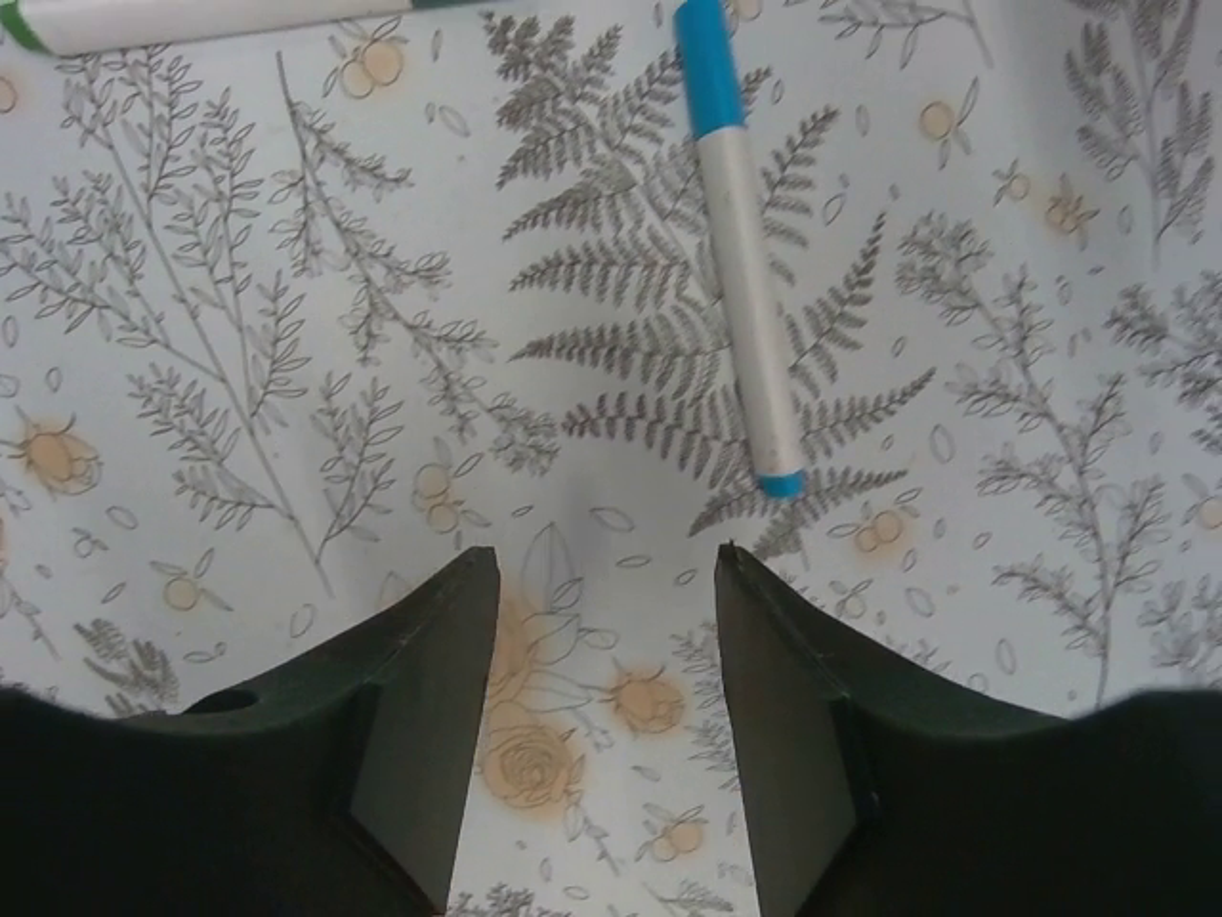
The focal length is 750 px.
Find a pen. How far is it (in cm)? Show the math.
Pixel: (715, 96)
Endpoints: (713, 254), (764, 245)
Apparent size = √((764 − 713)² + (254 − 245)²) = 52 px
Actual size ≈ 1.3 cm
Distance = focal length × actual size / apparent size = 750 × 1.3 / 52 = 18.8 cm
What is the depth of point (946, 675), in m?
0.216
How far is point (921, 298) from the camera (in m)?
0.196
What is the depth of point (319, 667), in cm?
8.5
